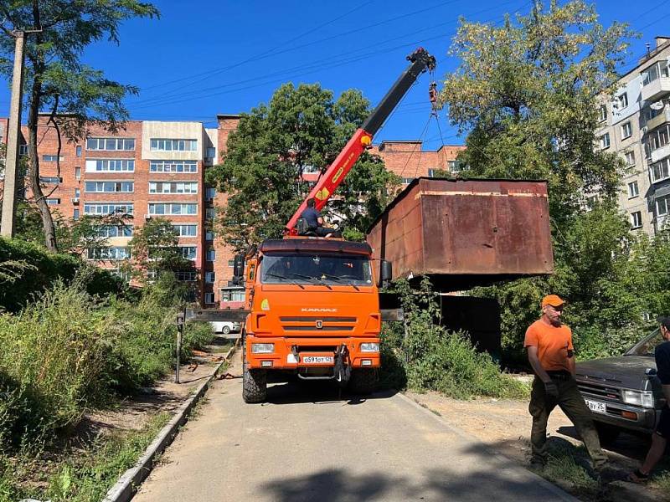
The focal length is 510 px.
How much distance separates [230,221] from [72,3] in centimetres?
1302

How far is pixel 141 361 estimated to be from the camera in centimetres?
1070

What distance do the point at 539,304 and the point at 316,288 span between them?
1096 cm

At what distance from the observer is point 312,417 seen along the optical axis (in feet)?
26.5

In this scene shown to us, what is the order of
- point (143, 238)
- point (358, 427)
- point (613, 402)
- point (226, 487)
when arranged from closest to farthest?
point (226, 487) < point (613, 402) < point (358, 427) < point (143, 238)

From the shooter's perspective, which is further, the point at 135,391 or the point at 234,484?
the point at 135,391

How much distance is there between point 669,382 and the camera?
4.63m

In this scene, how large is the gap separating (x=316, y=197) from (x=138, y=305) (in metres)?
6.63

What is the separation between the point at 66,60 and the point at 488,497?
20.7 metres

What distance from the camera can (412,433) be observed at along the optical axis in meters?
6.89

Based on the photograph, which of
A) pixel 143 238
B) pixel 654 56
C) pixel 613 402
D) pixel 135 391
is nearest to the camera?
pixel 613 402

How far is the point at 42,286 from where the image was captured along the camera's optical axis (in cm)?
1174

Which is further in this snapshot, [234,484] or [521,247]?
[521,247]

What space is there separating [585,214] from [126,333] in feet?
60.3

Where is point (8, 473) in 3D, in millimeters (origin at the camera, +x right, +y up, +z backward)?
(-2730, -1868, -4230)

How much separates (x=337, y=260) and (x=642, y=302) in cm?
892

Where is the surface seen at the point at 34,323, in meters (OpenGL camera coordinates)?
(-4.01, -0.97, -6.75)

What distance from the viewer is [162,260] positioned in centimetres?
4847

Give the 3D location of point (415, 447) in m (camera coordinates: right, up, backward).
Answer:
(1.00, -2.42, -6.23)

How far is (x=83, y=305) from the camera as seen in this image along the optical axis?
845cm

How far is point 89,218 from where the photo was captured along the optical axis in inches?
1086

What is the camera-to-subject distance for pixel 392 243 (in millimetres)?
13195

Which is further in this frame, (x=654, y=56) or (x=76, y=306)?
(x=654, y=56)
